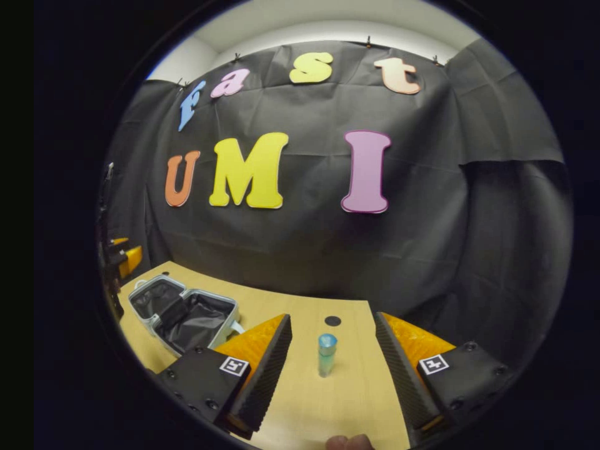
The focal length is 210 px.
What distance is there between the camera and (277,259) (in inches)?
32.94

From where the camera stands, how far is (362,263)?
2.534 ft

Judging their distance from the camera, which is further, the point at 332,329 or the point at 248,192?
the point at 248,192

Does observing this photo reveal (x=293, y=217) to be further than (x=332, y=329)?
Yes

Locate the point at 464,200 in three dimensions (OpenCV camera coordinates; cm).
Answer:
(67.5, -13.7, 65.7)

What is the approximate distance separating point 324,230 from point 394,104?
2.262ft

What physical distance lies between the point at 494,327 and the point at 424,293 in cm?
38.5

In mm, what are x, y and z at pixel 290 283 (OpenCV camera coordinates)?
(-42, 278, 843)

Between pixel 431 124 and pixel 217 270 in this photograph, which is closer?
pixel 431 124

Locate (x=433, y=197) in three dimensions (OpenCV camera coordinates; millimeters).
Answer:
(524, -141, 692)

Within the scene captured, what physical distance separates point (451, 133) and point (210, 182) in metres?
1.11

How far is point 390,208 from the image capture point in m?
0.73

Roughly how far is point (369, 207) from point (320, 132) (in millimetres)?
390

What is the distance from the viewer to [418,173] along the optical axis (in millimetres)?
693

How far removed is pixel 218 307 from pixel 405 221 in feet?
2.48

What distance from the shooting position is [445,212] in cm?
68.4

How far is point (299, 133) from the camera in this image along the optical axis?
30.10 inches

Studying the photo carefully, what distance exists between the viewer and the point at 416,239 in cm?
72.0

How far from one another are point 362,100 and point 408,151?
316 mm

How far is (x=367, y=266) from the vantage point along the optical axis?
770mm

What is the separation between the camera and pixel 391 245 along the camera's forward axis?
0.74 m
